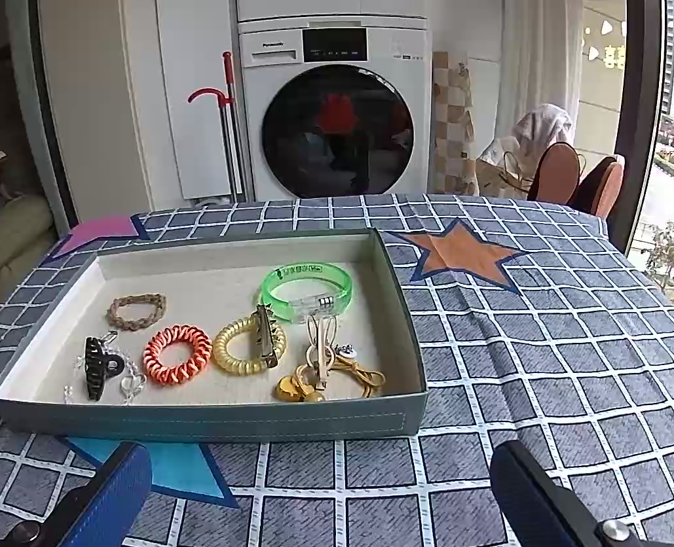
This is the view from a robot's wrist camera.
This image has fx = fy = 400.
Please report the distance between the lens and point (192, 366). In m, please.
Approx. 0.25 meters

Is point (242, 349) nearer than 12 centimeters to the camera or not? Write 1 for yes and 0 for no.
0

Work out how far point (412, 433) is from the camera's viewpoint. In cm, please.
Approx. 21 centimeters

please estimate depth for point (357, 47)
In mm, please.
Approx. 1123 millimeters

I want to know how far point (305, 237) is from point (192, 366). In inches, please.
Approx. 7 inches

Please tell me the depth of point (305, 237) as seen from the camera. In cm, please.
Approx. 38 centimeters

